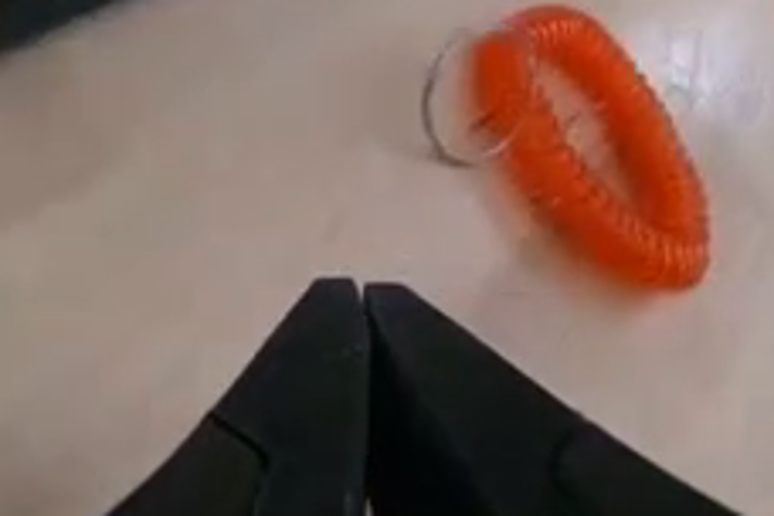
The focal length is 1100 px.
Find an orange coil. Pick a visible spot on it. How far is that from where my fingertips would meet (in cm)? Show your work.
Where the fingertips would meet: pixel (365, 341), depth ≈ 11.0 cm
Orange coil: pixel (636, 235), depth ≈ 19.7 cm
Forward = object depth - fingertip depth = 19.7 - 11.0 = 8.7 cm
Right of the fingertips ≈ 5.7 cm
Down from the fingertips ≈ -0.3 cm
Distance = √(forward² + right² + down²) = √(8.7² + 5.7² + (-0.3)²) = 10.4 cm
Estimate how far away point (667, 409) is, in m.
0.193
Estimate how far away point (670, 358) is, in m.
0.200
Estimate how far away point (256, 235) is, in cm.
15.9
